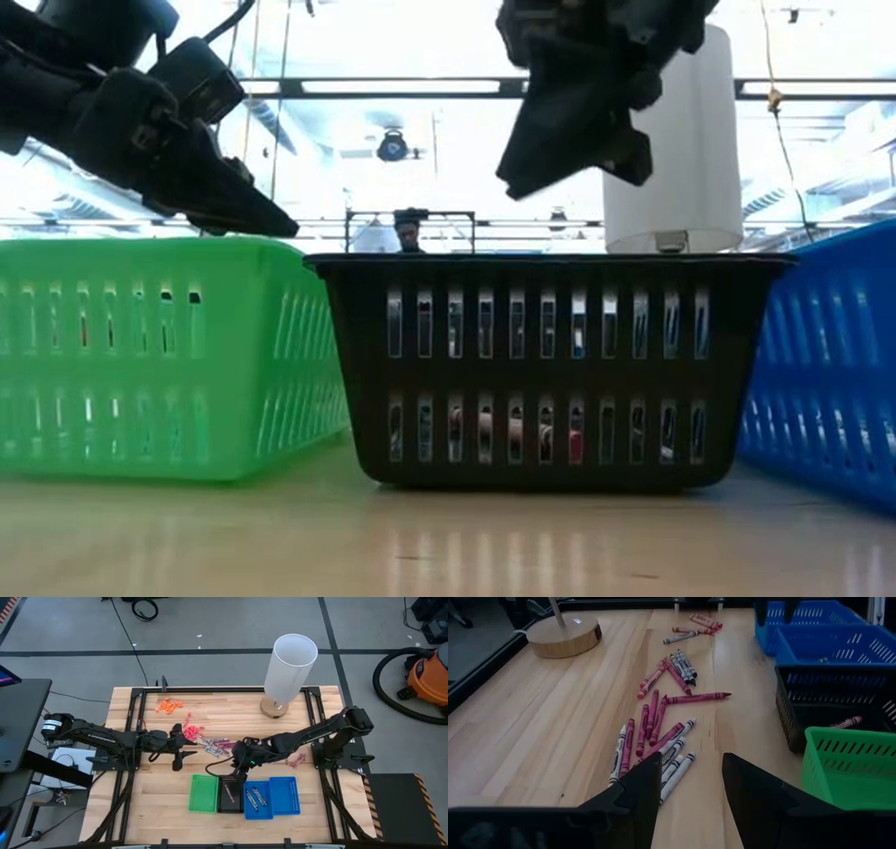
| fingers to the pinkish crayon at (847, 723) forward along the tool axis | 16 cm. |
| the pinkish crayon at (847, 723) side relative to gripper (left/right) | Right. |
